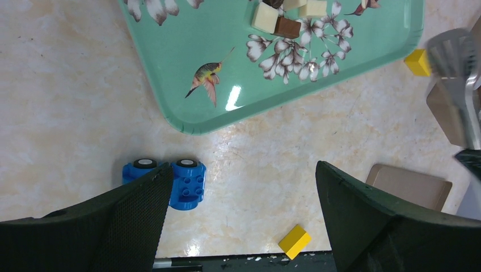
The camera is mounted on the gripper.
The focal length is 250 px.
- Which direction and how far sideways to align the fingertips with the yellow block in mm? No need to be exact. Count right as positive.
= 300
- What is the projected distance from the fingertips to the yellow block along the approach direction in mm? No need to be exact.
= 287
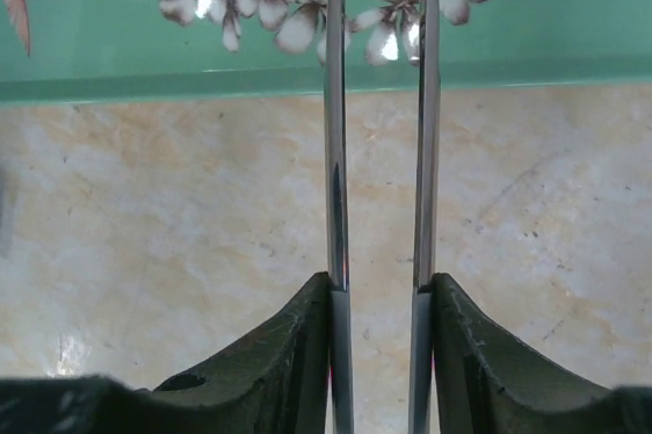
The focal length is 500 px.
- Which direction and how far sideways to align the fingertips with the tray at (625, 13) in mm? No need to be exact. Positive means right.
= 103
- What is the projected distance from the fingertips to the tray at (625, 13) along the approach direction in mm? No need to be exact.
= 125
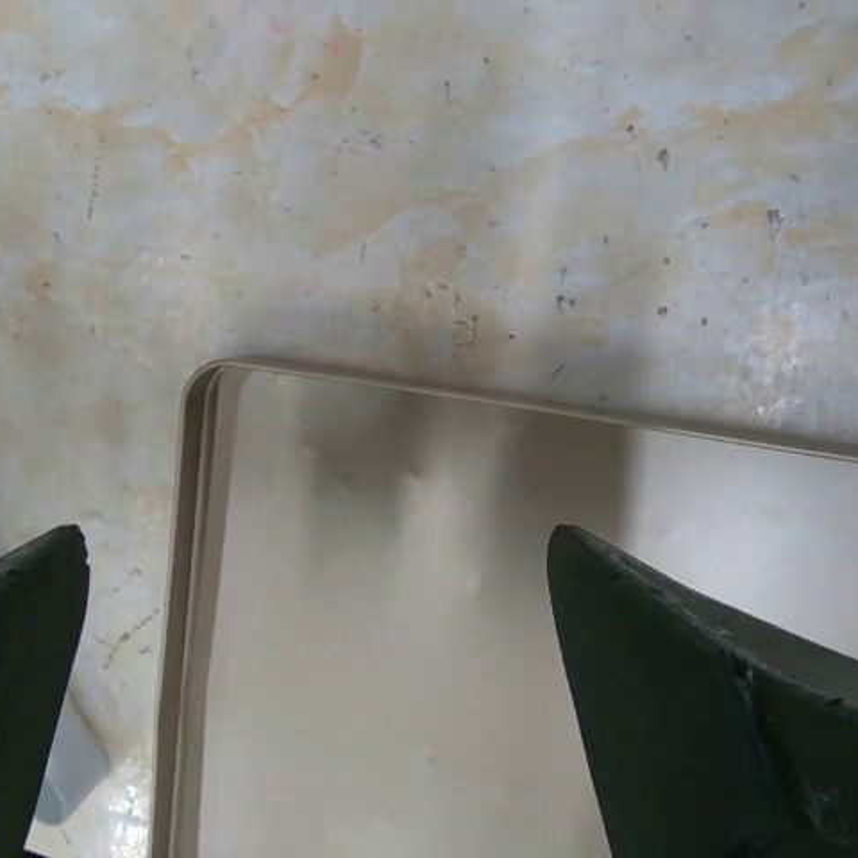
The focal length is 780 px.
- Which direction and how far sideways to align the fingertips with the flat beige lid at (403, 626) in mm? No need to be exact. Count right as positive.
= 23
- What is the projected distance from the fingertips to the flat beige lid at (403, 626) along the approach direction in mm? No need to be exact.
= 22
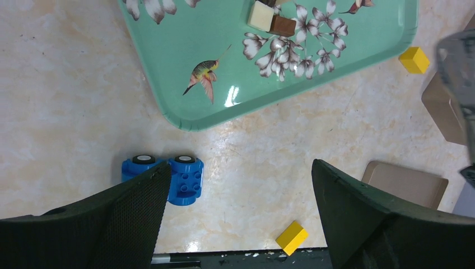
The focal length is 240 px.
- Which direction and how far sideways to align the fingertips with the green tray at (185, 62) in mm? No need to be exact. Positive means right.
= -65
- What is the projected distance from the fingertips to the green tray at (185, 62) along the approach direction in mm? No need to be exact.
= 164
